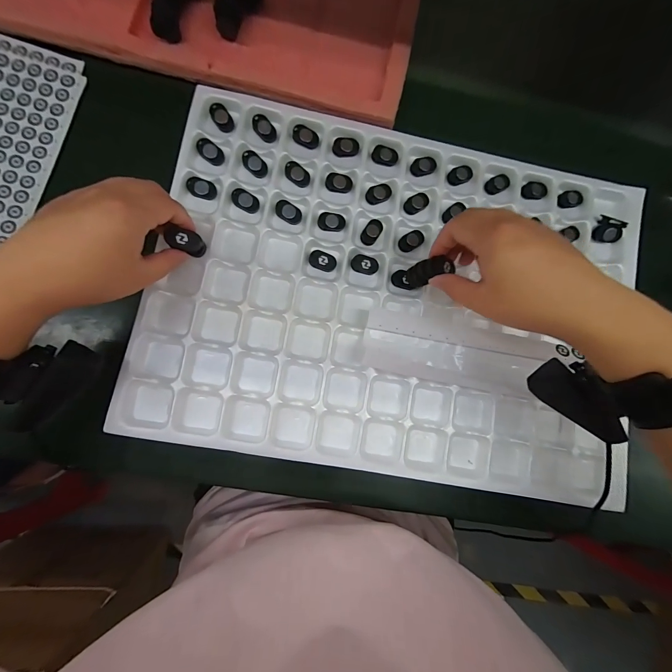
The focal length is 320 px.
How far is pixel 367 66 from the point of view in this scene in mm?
365

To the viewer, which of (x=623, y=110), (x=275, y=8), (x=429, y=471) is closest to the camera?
(x=429, y=471)

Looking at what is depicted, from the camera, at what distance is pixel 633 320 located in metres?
0.187

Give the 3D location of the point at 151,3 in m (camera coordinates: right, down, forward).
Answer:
(-0.196, -0.352, 0.336)

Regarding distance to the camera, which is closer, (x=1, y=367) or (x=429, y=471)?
(x=1, y=367)

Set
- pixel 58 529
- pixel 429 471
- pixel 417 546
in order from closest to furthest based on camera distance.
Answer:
pixel 417 546, pixel 429 471, pixel 58 529

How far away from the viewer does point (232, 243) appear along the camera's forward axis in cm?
33.1

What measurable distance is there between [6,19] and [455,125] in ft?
1.830

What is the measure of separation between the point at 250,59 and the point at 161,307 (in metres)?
0.291

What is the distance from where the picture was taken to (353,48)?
14.50 inches

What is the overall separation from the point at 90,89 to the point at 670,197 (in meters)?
0.672

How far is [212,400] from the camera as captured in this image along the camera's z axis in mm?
314

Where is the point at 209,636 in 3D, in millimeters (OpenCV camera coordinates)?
(-70, 167, 177)

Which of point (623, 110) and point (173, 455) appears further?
point (173, 455)

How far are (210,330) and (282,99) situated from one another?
26.5 centimetres

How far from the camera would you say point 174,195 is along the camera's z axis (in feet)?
1.036

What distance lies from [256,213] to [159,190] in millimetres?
102

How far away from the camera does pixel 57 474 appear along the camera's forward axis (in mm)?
795

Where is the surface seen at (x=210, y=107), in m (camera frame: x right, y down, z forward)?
(-0.130, -0.237, 0.328)

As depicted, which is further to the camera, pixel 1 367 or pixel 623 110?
pixel 623 110

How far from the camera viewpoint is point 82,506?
848 mm

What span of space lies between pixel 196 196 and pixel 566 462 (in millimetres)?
469

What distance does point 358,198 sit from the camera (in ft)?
1.105
